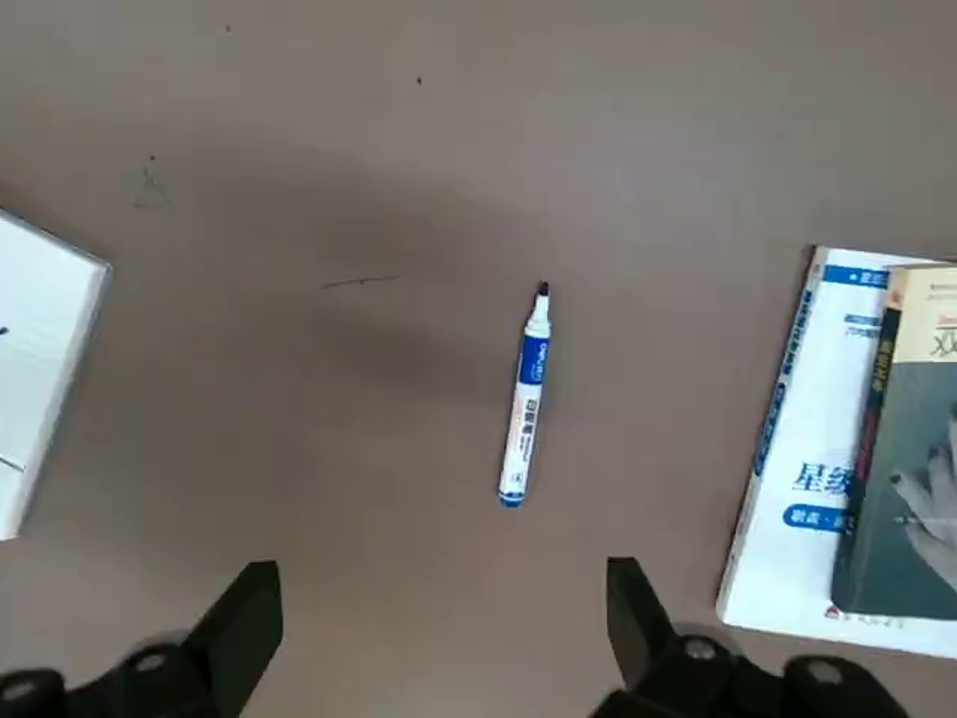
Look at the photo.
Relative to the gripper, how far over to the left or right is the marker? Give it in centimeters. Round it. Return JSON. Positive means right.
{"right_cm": 3}
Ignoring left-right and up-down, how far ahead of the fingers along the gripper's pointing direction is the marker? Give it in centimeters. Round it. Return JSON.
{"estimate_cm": 18}
